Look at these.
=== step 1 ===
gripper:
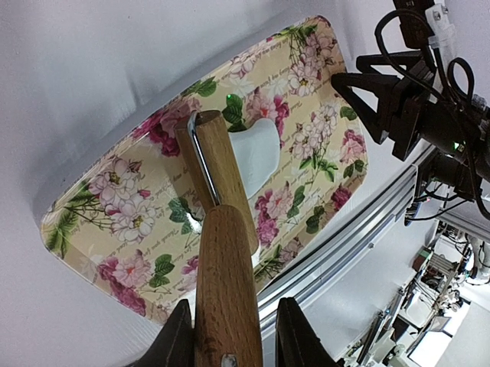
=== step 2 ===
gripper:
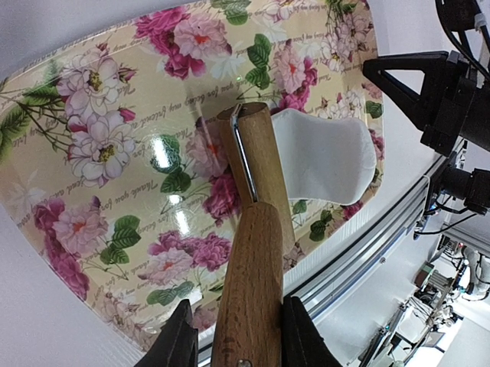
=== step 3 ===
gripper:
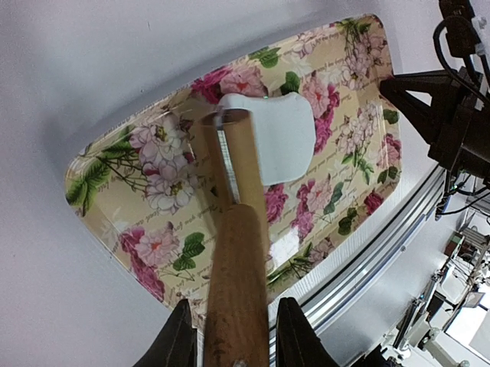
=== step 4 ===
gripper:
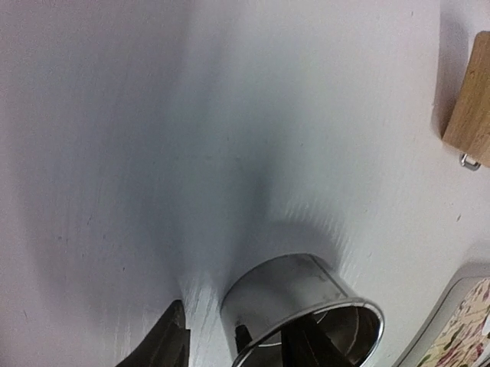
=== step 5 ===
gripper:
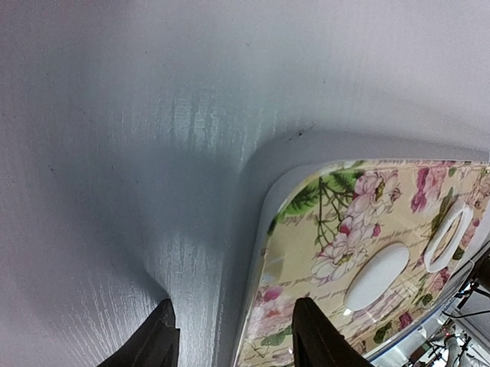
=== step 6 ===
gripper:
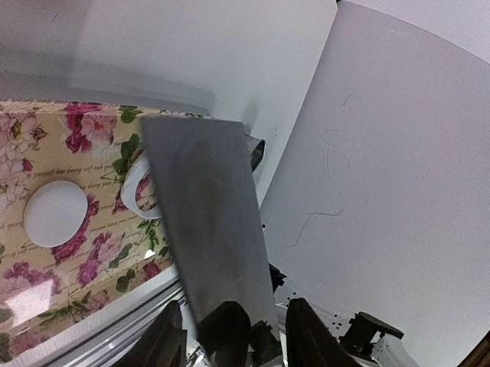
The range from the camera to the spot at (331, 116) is 68.8 centimetres.
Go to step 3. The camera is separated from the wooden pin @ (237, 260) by 10.6 centimetres.
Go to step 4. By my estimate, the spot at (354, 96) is 8.9 centimetres from the camera.
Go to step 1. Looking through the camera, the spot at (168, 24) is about 15.3 centimetres away.
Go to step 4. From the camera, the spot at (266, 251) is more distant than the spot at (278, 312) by 2.4 centimetres.
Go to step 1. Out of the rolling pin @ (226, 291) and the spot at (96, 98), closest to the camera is the rolling pin @ (226, 291).
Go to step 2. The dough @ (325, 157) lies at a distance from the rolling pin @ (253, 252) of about 9.2 centimetres.
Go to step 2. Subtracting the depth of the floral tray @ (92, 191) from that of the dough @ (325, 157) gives 3.9 centimetres.
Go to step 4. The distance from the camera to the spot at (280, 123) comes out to 8.6 centimetres.
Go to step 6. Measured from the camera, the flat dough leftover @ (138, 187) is 23.1 centimetres away.
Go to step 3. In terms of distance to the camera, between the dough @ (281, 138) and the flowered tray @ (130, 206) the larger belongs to the dough.
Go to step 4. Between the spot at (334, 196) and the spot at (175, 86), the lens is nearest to the spot at (175, 86).
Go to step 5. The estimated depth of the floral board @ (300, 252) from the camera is 10.4 centimetres.
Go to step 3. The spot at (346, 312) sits 36.5 centimetres from the camera.
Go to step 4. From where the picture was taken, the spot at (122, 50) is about 7.0 centimetres away.
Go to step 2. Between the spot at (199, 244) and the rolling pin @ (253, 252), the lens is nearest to the rolling pin @ (253, 252).
